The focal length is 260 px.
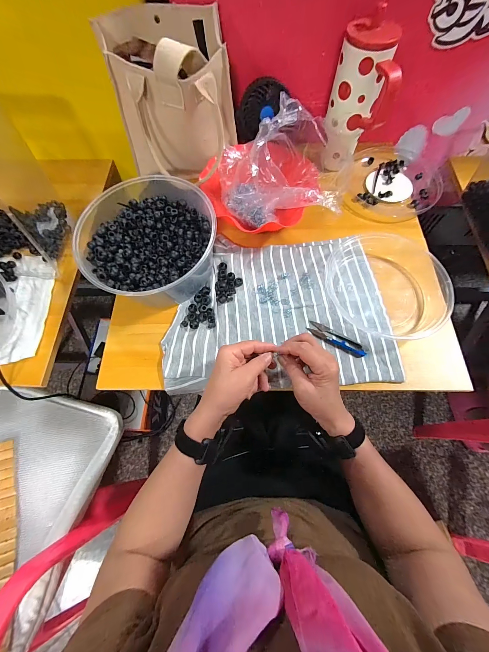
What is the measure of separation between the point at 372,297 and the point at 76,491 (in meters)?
0.688

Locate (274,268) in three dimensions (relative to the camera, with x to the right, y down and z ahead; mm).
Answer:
(57, -110, 491)

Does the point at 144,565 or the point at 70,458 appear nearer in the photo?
the point at 144,565

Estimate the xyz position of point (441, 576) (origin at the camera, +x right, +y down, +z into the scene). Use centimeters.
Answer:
(21.4, 27.2, 28.1)

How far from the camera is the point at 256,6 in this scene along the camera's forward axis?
1.514ft

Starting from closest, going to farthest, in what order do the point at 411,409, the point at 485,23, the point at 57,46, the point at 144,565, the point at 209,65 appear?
the point at 144,565
the point at 209,65
the point at 485,23
the point at 57,46
the point at 411,409

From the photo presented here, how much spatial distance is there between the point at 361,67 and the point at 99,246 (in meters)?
0.519

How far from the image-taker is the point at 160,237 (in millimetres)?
464

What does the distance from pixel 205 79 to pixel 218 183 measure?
0.157 metres

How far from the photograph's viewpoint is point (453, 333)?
43.5 cm

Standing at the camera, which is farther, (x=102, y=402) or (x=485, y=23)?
(x=102, y=402)

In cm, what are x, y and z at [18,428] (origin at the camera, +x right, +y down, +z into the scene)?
(-50.9, 23.1, 58.3)

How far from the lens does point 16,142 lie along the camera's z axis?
1.540 feet

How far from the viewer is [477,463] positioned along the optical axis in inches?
33.23

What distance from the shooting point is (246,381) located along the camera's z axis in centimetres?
33.8

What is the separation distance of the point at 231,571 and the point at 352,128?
2.288ft

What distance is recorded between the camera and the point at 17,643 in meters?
0.431

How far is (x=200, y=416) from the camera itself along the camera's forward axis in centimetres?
32.7

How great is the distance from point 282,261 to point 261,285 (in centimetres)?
6.8

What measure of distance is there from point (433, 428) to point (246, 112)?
1.017 meters

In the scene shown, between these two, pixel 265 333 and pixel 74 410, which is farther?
pixel 74 410

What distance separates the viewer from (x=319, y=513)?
384mm

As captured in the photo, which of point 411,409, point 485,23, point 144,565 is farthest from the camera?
point 411,409
